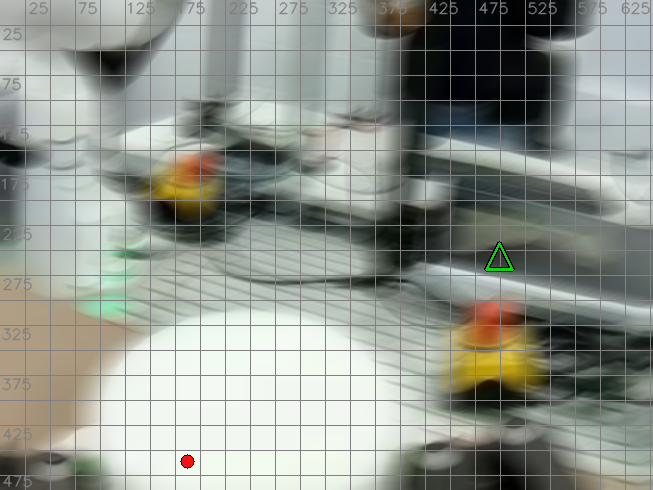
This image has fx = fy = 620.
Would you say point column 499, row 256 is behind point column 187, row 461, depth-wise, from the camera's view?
yes
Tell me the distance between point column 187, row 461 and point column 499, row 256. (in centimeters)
77.3 centimetres
